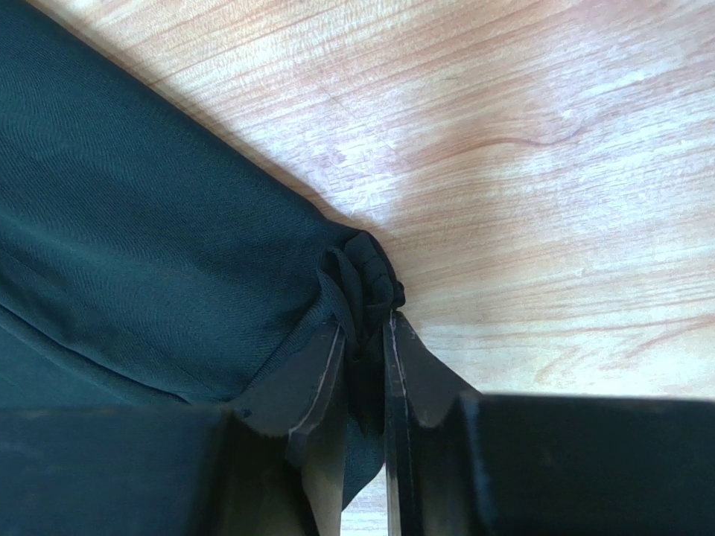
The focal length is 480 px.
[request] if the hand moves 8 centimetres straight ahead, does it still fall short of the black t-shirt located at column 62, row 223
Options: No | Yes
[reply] No
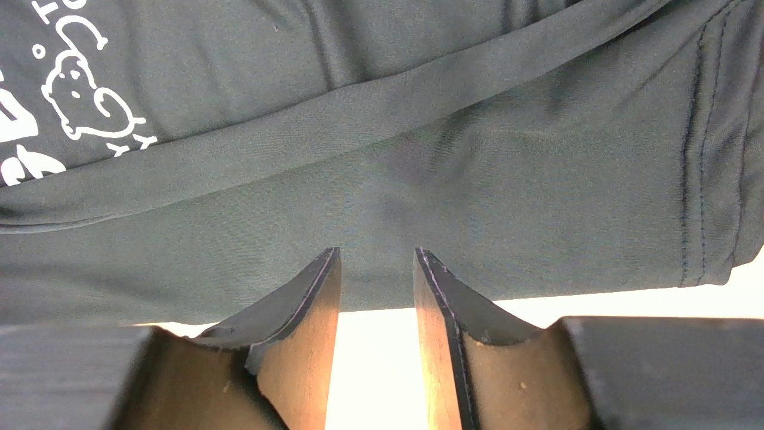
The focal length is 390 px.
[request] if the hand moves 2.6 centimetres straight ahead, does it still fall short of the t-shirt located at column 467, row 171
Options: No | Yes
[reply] Yes
